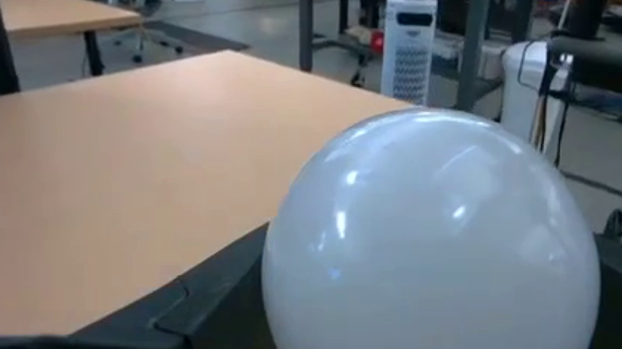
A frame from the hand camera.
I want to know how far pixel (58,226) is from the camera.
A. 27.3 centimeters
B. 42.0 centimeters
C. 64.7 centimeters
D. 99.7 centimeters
C
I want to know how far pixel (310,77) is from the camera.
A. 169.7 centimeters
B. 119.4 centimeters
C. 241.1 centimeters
B
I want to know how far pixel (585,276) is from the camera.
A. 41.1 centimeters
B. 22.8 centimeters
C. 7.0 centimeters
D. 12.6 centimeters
C
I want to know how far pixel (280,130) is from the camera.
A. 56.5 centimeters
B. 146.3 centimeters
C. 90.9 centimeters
C
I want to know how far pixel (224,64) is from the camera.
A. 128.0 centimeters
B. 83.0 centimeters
A
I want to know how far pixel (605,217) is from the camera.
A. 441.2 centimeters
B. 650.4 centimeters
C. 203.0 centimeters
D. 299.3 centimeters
C
